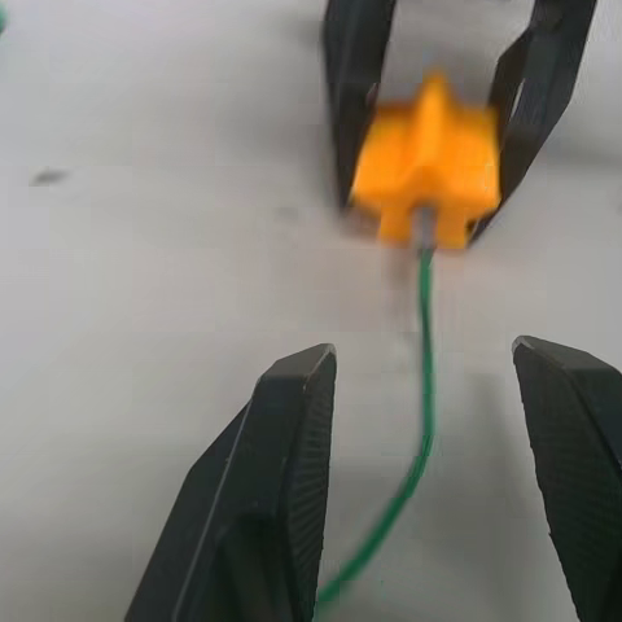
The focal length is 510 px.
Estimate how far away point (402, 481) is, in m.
0.10
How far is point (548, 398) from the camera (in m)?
0.08
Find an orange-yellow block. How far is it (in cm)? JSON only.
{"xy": [430, 149], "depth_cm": 11.1}
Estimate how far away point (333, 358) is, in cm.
9.2
